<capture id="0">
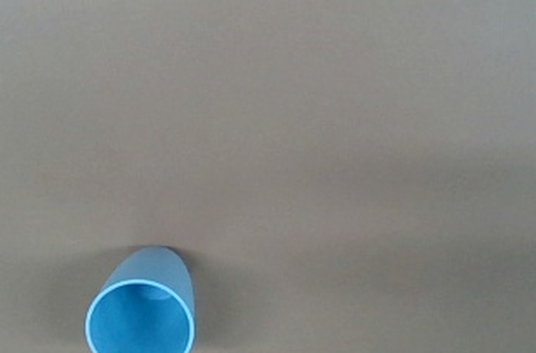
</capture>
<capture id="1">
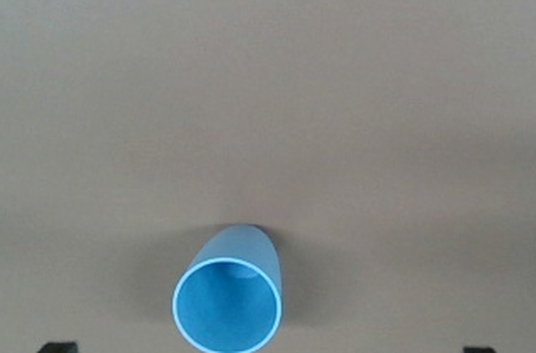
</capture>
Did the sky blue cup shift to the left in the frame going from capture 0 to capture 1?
no

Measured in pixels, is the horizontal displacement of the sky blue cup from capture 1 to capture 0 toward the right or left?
left

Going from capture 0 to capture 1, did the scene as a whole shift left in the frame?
no

